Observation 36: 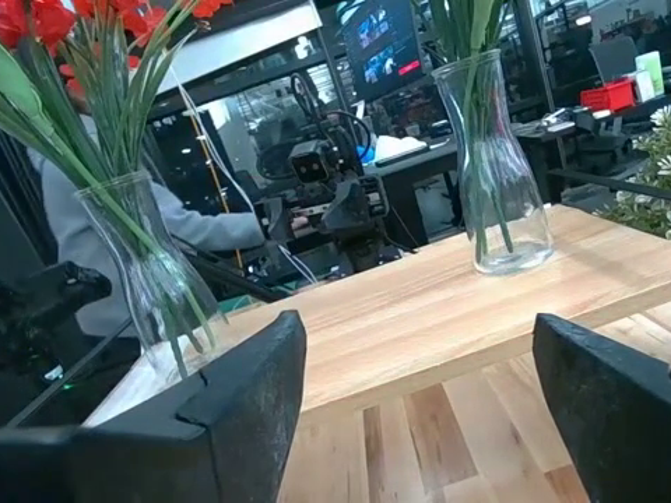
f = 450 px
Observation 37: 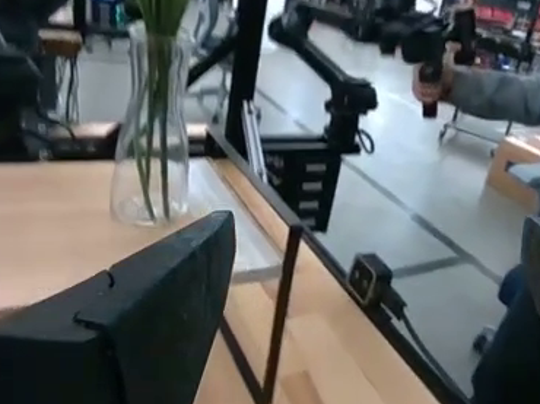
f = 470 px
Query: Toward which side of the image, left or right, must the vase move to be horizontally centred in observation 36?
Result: left
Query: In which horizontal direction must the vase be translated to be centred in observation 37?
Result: right
